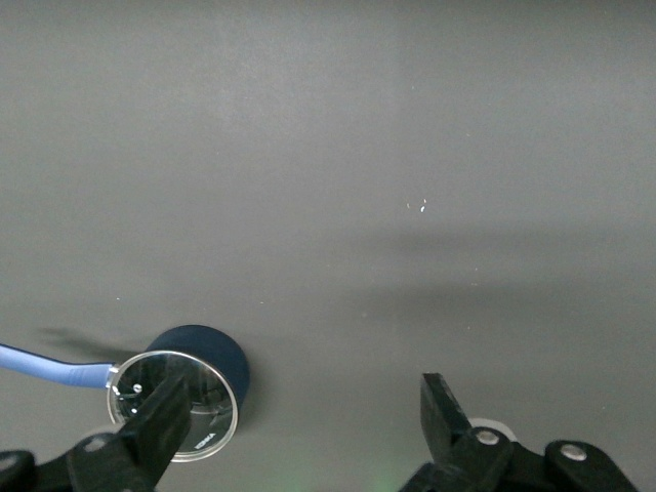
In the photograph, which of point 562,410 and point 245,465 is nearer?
point 562,410

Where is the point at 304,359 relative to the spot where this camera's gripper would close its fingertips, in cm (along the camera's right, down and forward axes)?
(-2.8, 9.7, 41.7)

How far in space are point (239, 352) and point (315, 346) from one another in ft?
0.362

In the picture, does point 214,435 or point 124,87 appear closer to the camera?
point 124,87

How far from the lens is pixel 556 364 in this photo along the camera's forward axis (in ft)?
1.850

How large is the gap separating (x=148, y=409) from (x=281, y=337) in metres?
0.456

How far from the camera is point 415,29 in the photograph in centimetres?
45.6

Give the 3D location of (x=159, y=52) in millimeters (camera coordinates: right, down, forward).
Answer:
(-208, -239, 476)

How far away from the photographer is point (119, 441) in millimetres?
108

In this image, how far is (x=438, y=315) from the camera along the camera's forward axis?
55.2cm

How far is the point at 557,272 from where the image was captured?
0.527 meters

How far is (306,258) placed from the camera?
21.22 inches

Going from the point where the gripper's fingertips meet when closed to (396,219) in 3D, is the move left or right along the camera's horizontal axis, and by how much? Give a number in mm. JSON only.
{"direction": "right", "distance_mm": 95}

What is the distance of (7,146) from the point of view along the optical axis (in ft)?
1.692

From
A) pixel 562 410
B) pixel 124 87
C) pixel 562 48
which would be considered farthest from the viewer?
pixel 562 410

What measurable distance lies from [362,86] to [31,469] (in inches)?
18.40

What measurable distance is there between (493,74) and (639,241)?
28.9 centimetres

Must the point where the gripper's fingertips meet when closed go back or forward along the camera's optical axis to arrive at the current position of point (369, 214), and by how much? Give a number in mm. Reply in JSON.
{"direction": "forward", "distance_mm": 354}

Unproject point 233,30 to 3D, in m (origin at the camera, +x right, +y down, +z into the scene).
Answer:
(-0.116, -0.260, 0.465)

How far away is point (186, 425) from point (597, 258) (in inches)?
21.69

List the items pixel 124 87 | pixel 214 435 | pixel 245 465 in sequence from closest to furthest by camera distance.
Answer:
pixel 124 87
pixel 214 435
pixel 245 465

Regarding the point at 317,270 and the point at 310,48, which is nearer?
the point at 310,48

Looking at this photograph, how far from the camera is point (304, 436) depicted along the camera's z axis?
0.618 m

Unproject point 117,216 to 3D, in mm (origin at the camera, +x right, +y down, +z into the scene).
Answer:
(-290, -46, 535)

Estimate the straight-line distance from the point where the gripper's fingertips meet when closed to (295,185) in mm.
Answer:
379

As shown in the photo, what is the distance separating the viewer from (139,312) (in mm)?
573

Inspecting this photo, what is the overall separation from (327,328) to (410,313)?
0.390 ft
